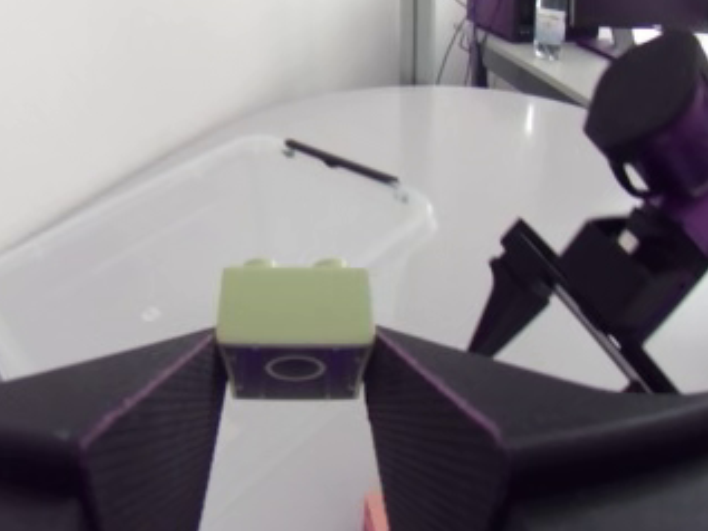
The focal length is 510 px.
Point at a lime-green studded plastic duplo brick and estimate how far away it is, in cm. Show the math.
Pixel: (295, 313)
Edge pixels: (217, 331), (374, 331)
Size in the image = 374 − 217 = 157 px
Physical size ≈ 2.9 cm
Distance = focal length × physical size / size in the image = 510 × 2.9 / 157 = 9.4 cm
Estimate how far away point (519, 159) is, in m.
0.724
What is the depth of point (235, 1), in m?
0.869
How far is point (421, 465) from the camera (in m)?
0.065
